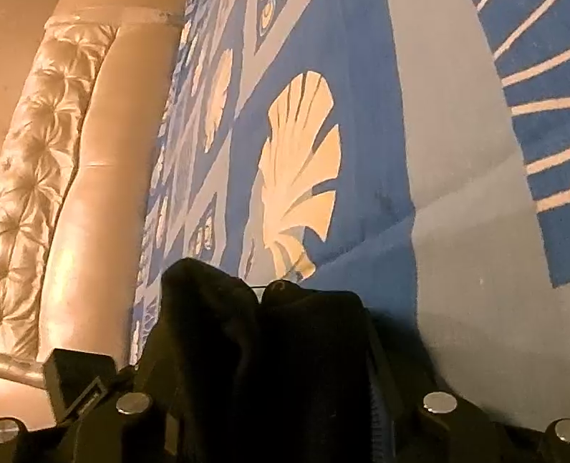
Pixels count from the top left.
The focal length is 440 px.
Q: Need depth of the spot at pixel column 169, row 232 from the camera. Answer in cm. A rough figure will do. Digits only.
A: 72
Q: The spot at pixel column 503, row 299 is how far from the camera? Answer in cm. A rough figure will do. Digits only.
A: 8
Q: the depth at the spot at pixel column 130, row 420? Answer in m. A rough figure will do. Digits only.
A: 0.07
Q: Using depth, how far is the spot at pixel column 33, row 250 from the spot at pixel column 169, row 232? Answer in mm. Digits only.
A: 659
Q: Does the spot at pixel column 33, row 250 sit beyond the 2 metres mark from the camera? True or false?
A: False.
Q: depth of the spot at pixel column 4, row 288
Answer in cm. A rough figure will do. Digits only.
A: 106
